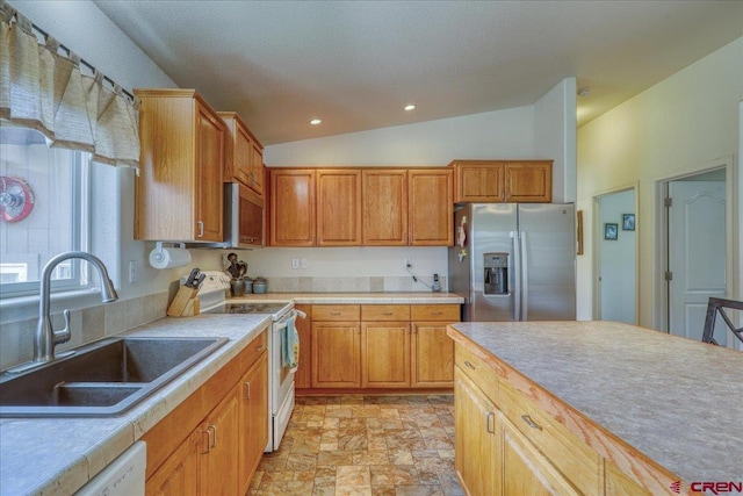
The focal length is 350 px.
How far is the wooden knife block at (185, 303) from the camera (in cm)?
224.8
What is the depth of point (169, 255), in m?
2.043
